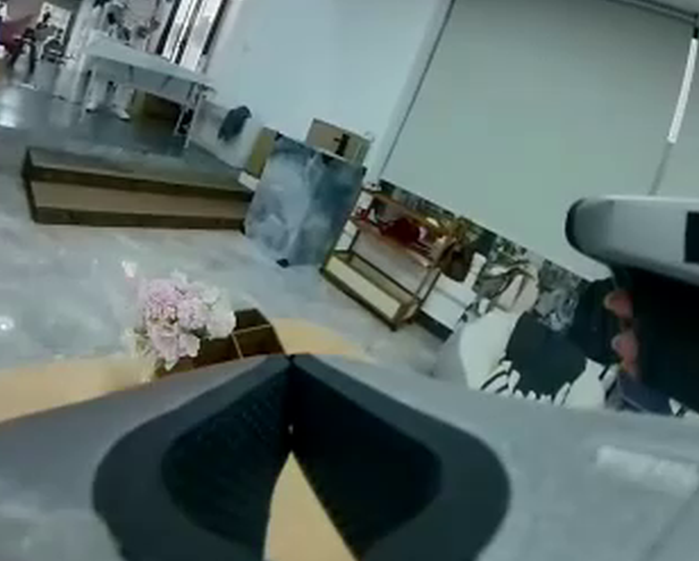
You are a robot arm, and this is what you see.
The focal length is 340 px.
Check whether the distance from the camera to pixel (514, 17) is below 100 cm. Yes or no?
no
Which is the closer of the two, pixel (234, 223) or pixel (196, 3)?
Looks like pixel (234, 223).
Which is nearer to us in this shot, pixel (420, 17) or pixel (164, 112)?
Closer: pixel (420, 17)
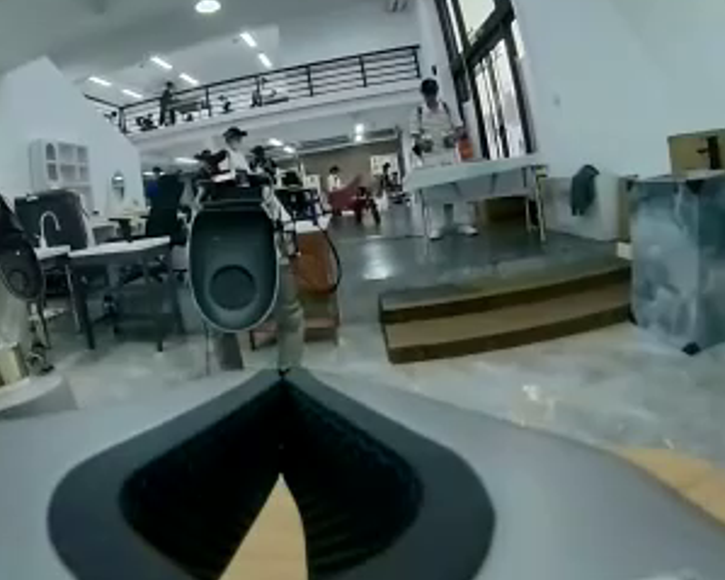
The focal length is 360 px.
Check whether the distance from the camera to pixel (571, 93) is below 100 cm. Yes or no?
no
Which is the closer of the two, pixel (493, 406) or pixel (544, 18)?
Looks like pixel (493, 406).
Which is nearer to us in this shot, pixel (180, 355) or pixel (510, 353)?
Closer: pixel (510, 353)
